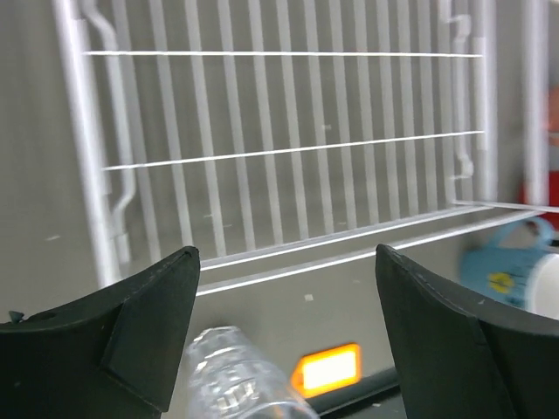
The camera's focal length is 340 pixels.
(1) In order to align with the blue mug near (x=495, y=271), should the arm translate left or right?
Solution: right
(2) From the fingertips, how far forward (along the gripper axis) is the blue mug near (x=495, y=271)?
Solution: 0.130 meters
